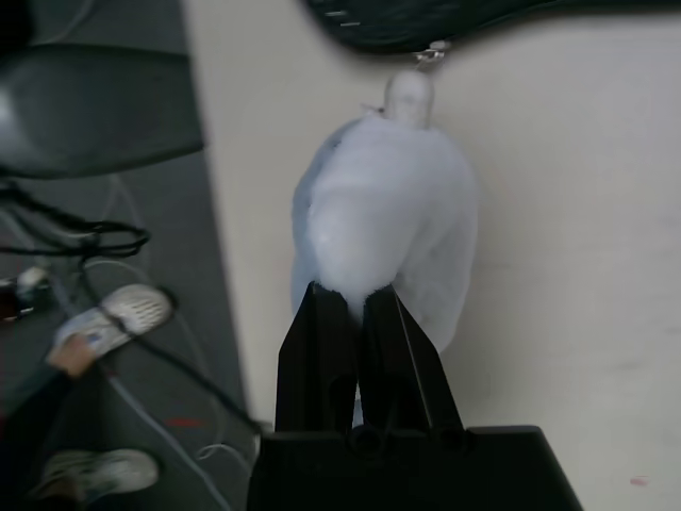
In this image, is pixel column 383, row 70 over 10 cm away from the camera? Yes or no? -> yes
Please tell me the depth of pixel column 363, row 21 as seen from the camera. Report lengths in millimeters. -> Close to 191 mm.
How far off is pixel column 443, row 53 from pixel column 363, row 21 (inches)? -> It's about 1.6 in.
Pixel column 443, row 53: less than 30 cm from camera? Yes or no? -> yes
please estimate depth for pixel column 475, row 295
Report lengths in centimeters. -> Roughly 23.3 cm from the viewpoint.
